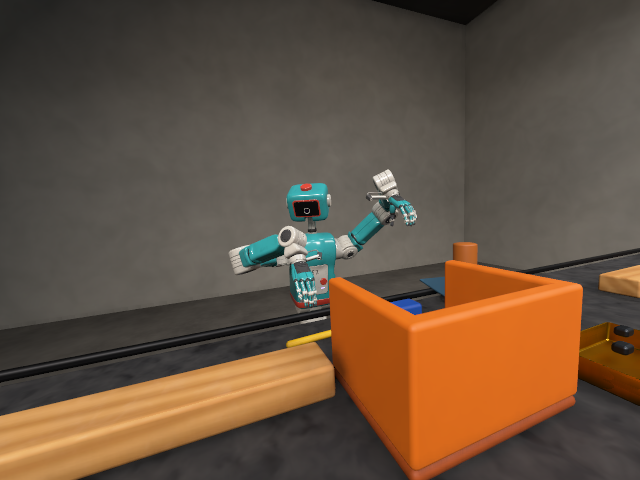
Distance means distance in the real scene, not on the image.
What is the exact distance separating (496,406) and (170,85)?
14.452 ft

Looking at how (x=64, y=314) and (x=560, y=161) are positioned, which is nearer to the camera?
(x=64, y=314)

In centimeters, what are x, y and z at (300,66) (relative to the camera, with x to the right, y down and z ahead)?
(-29.9, -266.3, 399.9)

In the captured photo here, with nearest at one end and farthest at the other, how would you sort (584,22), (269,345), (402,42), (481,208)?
(269,345) < (584,22) < (402,42) < (481,208)

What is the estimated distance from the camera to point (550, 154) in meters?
3.95

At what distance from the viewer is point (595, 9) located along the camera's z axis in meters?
3.36

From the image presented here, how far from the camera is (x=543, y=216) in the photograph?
13.467 feet

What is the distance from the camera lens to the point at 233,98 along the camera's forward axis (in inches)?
145.89

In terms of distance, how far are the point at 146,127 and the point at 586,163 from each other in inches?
232.98

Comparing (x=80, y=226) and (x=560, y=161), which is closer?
(x=80, y=226)

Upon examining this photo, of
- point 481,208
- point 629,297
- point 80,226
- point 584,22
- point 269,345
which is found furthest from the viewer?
point 481,208

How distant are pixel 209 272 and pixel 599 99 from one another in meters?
5.75

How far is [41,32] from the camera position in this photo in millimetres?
2949

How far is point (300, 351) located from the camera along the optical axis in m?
0.50

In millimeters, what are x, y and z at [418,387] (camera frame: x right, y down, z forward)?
(110, 164, 290)

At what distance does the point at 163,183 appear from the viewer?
137.47 inches

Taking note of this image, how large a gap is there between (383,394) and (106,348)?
10.115 feet

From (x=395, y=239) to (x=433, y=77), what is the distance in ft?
10.23

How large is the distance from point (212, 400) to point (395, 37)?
5787 millimetres

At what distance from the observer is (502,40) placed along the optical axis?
4442mm

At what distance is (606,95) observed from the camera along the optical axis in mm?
3334

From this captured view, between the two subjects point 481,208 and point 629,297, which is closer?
point 629,297

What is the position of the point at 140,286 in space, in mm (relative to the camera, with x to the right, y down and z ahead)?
(-2411, 624, 3499)
